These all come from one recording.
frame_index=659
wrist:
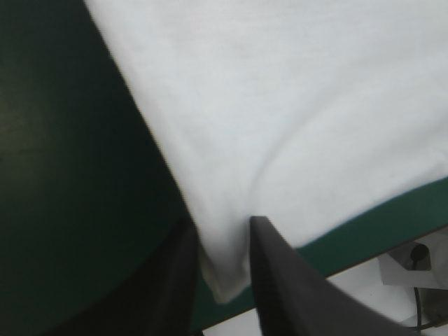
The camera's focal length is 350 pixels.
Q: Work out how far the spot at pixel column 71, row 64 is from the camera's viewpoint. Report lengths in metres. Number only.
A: 0.140
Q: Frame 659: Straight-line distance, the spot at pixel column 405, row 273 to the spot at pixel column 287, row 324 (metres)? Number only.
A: 0.427
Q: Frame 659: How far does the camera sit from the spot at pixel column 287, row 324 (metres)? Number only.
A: 0.063
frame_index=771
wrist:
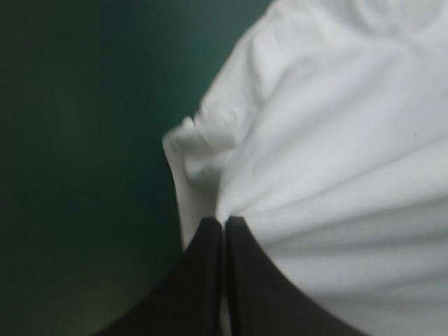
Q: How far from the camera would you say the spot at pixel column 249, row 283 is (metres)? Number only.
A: 0.077
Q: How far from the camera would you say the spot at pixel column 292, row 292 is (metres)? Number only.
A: 0.074
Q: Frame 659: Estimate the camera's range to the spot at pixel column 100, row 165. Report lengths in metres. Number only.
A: 0.154
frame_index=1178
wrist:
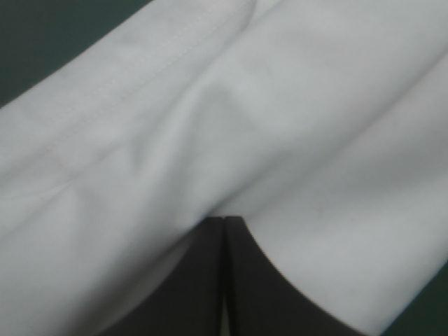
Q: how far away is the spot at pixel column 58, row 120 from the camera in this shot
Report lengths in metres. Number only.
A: 0.118
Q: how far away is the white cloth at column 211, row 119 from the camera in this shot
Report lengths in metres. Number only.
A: 0.130
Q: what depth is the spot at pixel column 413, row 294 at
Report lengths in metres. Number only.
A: 0.145
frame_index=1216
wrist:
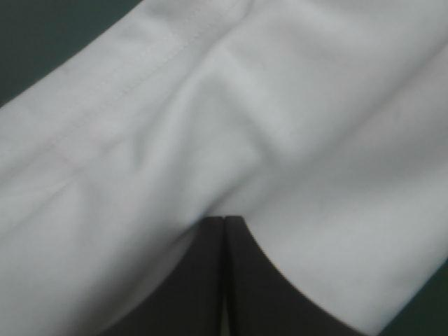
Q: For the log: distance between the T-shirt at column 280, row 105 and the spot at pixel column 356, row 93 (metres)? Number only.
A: 0.034
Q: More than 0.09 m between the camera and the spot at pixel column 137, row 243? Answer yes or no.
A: Yes
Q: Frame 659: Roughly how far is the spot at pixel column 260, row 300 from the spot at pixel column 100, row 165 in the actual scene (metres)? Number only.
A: 0.092
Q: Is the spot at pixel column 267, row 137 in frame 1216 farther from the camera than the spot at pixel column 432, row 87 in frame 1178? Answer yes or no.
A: No
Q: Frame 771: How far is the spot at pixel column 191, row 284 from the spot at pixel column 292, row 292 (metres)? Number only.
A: 0.022
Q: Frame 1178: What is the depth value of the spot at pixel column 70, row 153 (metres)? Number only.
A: 0.118
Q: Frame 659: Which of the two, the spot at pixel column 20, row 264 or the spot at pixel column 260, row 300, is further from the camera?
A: spot at pixel column 20, row 264
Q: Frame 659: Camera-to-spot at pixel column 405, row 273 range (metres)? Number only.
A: 0.418
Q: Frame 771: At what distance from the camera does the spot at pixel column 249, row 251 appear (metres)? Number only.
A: 0.091
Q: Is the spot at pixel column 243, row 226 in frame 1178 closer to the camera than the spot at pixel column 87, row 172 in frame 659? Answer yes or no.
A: Yes
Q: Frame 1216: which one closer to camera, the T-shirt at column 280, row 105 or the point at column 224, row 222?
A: point
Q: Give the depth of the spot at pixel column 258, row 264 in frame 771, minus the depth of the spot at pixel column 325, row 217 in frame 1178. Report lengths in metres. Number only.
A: -0.053
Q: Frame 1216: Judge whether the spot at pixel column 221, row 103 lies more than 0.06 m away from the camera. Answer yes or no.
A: Yes
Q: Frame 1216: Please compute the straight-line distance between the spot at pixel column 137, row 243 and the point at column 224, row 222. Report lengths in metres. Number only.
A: 0.031
